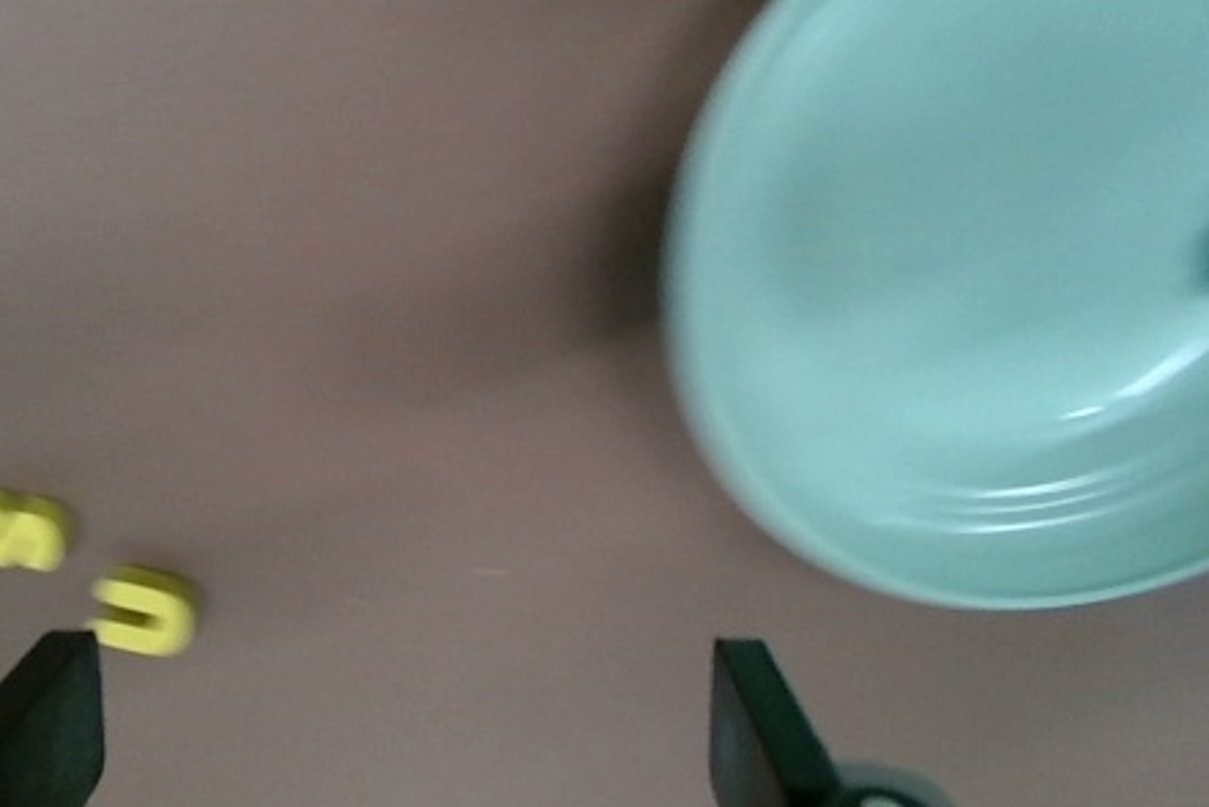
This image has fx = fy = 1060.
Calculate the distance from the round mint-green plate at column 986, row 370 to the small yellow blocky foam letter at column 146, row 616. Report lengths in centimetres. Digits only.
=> 23.8
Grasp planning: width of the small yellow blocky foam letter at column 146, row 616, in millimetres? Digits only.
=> 27
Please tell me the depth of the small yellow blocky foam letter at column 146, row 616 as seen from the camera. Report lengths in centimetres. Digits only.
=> 29.8
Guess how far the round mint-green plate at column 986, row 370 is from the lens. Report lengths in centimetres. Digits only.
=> 27.2
